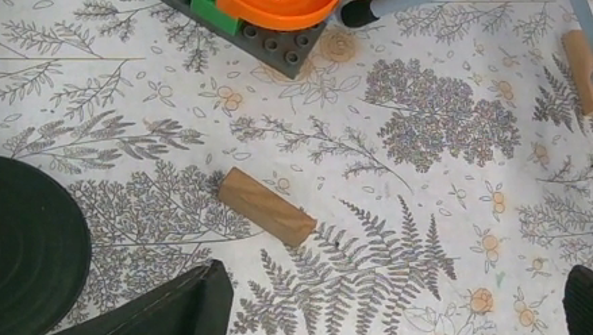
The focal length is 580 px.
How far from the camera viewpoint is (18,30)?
0.385m

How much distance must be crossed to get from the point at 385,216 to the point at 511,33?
0.672 ft

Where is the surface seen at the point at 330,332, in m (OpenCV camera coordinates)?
(0.022, 0.105, 0.365)

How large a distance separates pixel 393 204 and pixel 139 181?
164 millimetres

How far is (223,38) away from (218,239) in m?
0.139

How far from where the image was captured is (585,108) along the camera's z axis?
1.523ft

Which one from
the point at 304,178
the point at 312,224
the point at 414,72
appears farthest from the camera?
the point at 414,72

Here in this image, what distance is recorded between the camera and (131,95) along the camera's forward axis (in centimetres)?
38.7

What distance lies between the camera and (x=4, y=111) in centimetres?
36.9

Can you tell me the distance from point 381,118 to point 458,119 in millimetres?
64

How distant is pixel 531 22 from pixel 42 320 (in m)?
0.423

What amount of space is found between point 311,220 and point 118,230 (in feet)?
0.367

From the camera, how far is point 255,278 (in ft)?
1.202

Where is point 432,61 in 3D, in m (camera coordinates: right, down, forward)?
(0.107, -0.083, 0.447)

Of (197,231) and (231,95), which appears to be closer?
(197,231)

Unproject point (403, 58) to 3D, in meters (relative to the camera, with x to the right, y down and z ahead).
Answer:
(0.082, -0.083, 0.441)

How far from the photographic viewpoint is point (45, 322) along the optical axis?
328 millimetres

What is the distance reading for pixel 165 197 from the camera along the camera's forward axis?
37.1 centimetres

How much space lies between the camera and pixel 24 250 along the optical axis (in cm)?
33.1

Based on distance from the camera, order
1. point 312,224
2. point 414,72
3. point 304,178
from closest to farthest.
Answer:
point 312,224 → point 304,178 → point 414,72

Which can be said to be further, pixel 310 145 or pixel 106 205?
pixel 310 145

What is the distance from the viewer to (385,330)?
1.223ft

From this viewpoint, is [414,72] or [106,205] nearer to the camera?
[106,205]
